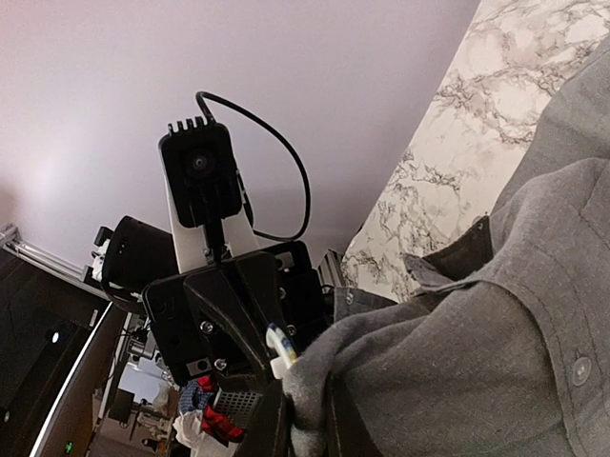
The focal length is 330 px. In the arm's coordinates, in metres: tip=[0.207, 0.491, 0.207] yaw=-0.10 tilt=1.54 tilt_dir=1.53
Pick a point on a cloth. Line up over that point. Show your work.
Cloth: at (490, 366)
Spot straight below the gripper: (566, 420)
Gap right in the picture: about 0.033 m (as if seen from straight overhead; perspective puts the point's pixel left of the landing spot)
Gap up in the picture: about 0.000 m
Picture right, in the arm's axes = (cos(yaw), sin(yaw)) = (cos(-0.10), sin(-0.10)) = (0.995, -0.100)
Picture up, in the arm's axes = (-sin(yaw), cos(yaw)) = (0.100, 0.995)
Move = gap right * picture right + gap up * picture up = 0.033 * (0.995, -0.100) + 0.000 * (0.100, 0.995) = (0.033, -0.003) m
Target = tip + move = (0.207, 0.491) + (0.033, -0.003) = (0.240, 0.488) m
Length of the move = sqrt(0.033^2 + (-0.003)^2) = 0.033 m
Lined up before the move (within 0.02 m)? 0.033 >= 0.02, so no
